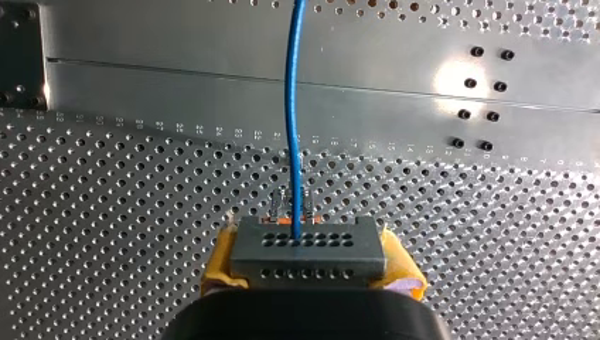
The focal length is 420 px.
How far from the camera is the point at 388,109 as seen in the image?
432mm

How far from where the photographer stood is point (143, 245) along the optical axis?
1.554ft

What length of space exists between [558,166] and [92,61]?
486mm

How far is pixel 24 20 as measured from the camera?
397mm

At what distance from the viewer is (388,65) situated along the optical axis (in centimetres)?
41.9

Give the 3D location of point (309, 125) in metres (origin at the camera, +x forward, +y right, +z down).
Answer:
(0.436, 0.008, -0.058)

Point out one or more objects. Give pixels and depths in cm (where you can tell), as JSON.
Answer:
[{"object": "perforated table", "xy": [106, 213], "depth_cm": 46.1}, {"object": "grey connector", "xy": [307, 245]}]

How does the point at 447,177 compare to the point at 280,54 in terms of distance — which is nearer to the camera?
the point at 280,54

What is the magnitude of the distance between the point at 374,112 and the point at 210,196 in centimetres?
19.4

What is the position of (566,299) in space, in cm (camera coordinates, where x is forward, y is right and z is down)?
(50.2, 31.1, 13.8)

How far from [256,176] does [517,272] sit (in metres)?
0.316

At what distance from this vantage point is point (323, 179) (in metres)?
0.453

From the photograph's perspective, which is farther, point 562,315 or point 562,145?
point 562,315

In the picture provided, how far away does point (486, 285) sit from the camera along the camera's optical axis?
0.494 m

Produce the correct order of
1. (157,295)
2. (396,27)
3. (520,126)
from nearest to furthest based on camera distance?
1. (396,27)
2. (520,126)
3. (157,295)

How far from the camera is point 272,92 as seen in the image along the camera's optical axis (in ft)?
1.394

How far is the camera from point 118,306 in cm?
49.9

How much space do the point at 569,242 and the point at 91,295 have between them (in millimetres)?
547
